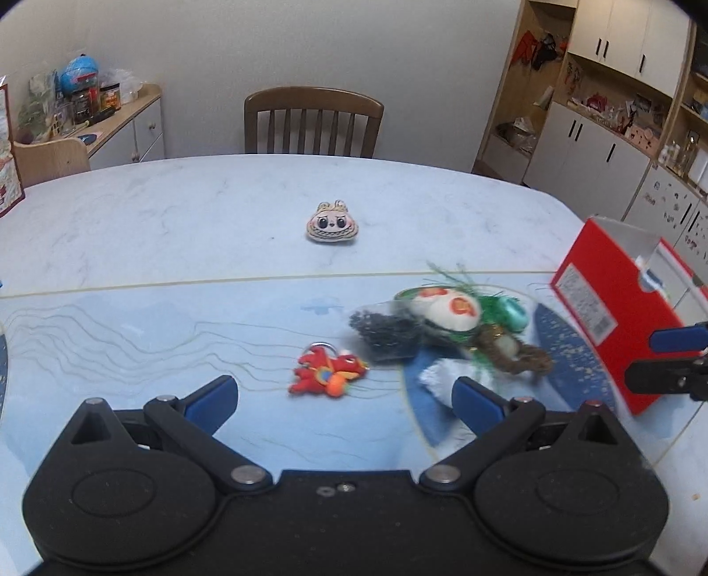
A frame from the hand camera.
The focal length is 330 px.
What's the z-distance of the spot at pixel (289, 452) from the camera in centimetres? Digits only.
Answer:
19.4
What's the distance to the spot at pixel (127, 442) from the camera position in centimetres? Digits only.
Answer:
6.2
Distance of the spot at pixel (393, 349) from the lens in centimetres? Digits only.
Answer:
23.9
